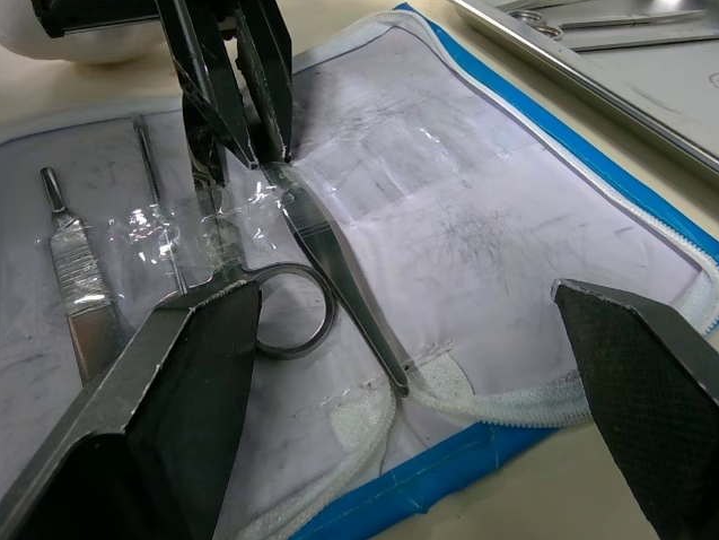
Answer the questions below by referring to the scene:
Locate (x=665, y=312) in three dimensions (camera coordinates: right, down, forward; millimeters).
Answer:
(49, 7, 70)

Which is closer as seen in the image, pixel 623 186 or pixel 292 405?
pixel 292 405

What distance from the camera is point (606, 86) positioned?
0.16m

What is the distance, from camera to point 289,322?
103 mm

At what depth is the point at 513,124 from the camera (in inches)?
5.77

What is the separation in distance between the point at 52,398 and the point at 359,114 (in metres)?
0.12

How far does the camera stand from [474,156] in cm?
13.8

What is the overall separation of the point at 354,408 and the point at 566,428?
0.04 meters

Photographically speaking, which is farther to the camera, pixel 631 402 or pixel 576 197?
pixel 576 197

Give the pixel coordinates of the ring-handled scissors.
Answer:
[286,310]

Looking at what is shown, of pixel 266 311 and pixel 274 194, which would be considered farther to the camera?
pixel 274 194

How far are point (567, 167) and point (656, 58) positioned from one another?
11.9 centimetres

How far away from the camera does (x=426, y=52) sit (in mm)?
175

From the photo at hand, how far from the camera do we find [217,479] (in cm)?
7.5

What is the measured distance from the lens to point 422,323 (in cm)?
10.2

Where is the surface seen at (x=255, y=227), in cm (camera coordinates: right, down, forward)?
(-2.9, -1.2, 12.2)

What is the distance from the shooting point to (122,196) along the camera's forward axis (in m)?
0.13

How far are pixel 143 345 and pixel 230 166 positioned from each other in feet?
0.27
